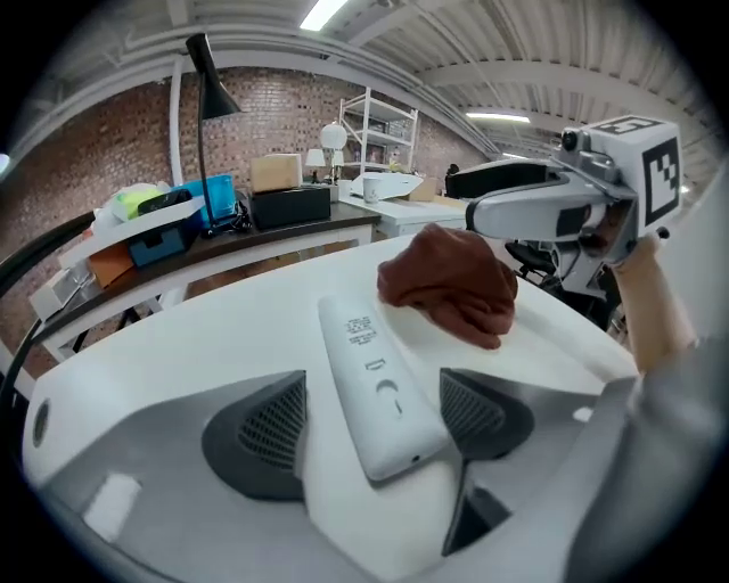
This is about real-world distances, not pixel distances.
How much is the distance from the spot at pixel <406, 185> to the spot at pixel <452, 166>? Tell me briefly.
About 2677 mm apart.

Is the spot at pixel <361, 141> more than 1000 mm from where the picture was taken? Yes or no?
yes

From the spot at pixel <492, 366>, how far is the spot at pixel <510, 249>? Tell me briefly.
Roughly 1974 mm.

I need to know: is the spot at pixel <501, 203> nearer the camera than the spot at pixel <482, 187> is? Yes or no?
yes

